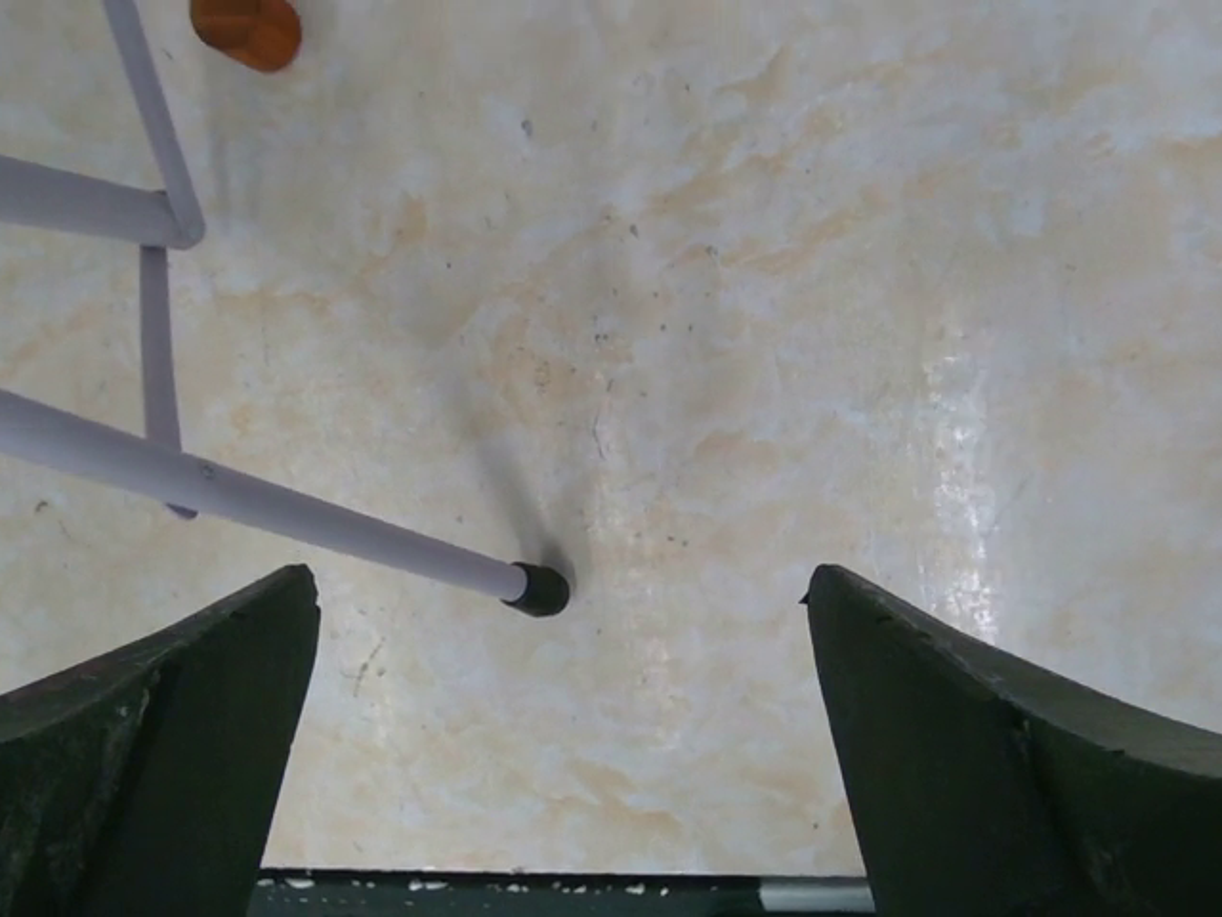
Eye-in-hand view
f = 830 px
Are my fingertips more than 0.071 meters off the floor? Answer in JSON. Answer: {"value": true}
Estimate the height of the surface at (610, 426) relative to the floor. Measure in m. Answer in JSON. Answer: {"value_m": 0.000}
